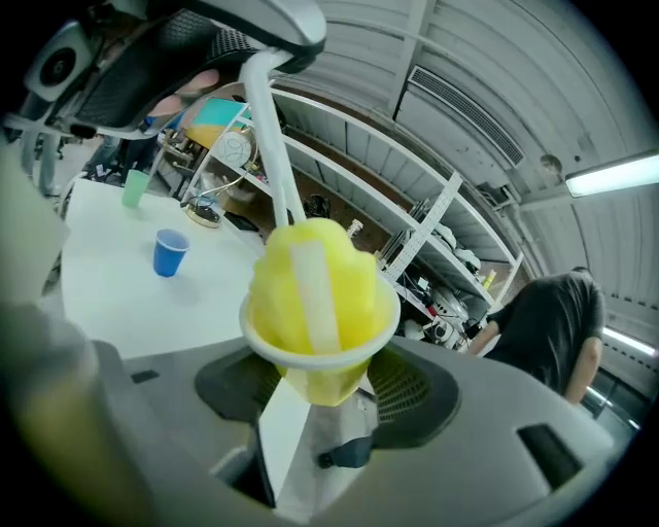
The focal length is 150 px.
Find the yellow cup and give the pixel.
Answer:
[327,384]

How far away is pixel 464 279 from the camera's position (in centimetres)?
106.6

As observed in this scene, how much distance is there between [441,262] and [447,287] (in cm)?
56.8

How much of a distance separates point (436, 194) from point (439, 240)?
1.525 feet

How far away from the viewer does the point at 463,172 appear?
4.350 feet

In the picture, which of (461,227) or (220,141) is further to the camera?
(461,227)

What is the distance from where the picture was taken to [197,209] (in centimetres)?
47.5

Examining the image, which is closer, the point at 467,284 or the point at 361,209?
the point at 467,284

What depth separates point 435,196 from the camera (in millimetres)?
1188

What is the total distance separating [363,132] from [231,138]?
1115 millimetres

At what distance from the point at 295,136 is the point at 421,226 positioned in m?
1.863

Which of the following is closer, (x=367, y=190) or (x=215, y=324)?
(x=215, y=324)

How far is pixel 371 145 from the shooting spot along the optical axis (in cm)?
118.3

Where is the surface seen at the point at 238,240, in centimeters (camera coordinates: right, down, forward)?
(-40.2, -8.5, 63.5)

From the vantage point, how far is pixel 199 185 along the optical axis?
1.294 meters

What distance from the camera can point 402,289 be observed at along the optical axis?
105.1 cm

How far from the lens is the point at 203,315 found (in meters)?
0.237

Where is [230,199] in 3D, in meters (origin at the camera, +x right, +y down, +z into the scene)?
(-0.922, -0.565, 1.265)
